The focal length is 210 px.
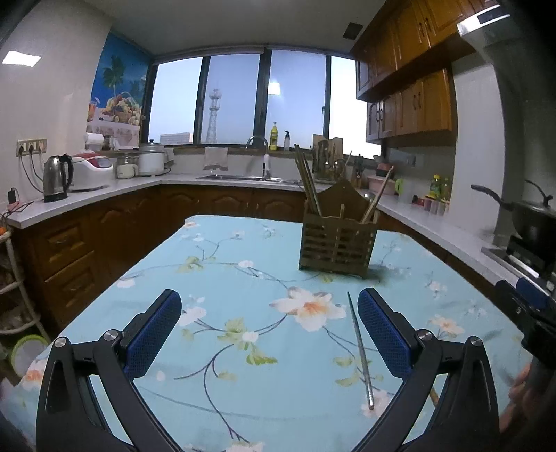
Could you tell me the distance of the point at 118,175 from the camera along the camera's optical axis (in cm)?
145.3

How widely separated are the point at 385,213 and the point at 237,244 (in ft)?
2.641

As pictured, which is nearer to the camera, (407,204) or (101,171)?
(101,171)

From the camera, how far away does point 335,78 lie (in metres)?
1.737

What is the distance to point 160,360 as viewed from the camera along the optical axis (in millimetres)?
180

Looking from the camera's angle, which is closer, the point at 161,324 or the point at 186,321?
the point at 161,324

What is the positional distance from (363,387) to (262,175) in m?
1.734

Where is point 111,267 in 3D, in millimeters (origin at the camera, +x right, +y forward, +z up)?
(-877, 959, -221)

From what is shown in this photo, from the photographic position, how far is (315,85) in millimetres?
1797

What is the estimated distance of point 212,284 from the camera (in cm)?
34.5

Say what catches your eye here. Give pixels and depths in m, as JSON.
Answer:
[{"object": "yellow bottle", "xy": [274, 136], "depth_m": 1.797}]

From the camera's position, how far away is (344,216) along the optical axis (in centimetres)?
43.0

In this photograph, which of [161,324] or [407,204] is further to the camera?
[407,204]

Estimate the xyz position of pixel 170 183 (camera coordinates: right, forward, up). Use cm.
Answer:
(-69.8, 141.6, 32.5)

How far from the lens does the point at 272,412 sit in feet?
0.465

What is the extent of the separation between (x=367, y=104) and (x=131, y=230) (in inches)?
89.81

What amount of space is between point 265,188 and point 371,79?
1.286 meters

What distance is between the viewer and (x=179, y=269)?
14.77 inches
